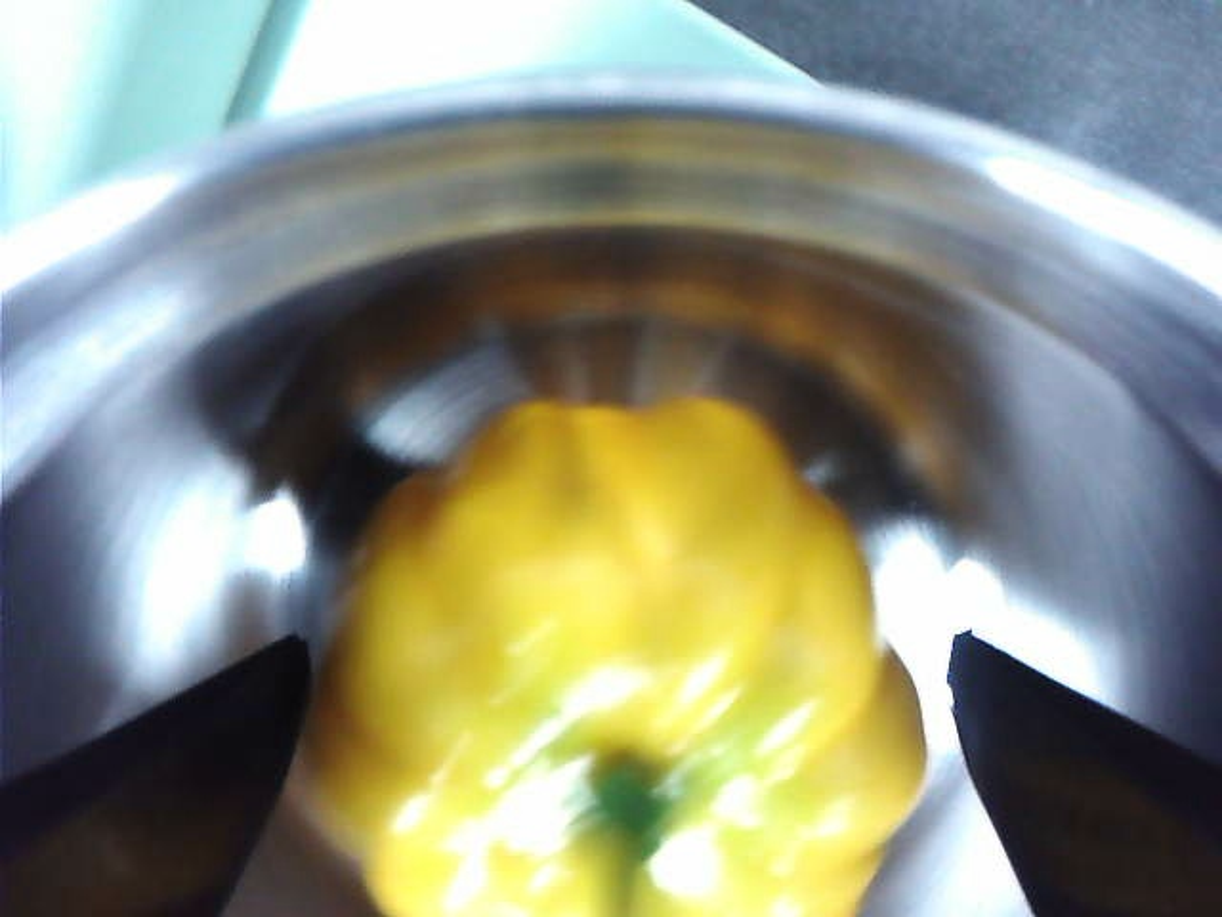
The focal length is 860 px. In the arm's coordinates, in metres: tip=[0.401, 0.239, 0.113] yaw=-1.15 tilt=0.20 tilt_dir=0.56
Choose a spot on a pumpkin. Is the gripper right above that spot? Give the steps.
Pumpkin: at (621, 717)
Going straight down, the gripper lands at: (633, 662)
Gap right in the picture ≈ -0.001 m
Gap up in the picture ≈ 0.006 m, after correcting for the viewing angle (in raw pixels, the point is below the landing spot)
Picture right, in the arm's axes = (cos(yaw), sin(yaw)) = (cos(-1.15), sin(-1.15)) = (0.408, -0.913)
Picture up, in the arm's axes = (-sin(yaw), cos(yaw)) = (0.913, 0.408)
Move = gap right * picture right + gap up * picture up = -0.001 * (0.408, -0.913) + 0.006 * (0.913, 0.408) = (0.005, 0.003) m
Goal = tip + move = (0.401, 0.239) + (0.005, 0.003) = (0.406, 0.242) m
Distance to move = sqrt(0.005^2 + 0.003^2) = 0.006 m
Lined up (within 0.02 m)? 0.006 < 0.02, so yes
